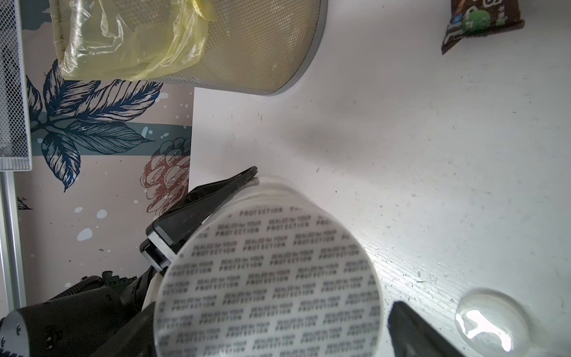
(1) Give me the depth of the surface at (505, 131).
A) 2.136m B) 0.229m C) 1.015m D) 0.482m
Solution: B
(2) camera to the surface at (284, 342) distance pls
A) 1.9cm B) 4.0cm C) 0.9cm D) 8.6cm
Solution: D
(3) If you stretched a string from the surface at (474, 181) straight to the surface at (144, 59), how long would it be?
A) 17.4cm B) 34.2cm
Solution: B
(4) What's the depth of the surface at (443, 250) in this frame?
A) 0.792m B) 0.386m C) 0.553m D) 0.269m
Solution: D
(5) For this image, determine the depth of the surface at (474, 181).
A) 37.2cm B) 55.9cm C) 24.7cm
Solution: C
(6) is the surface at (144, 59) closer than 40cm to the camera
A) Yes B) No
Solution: A
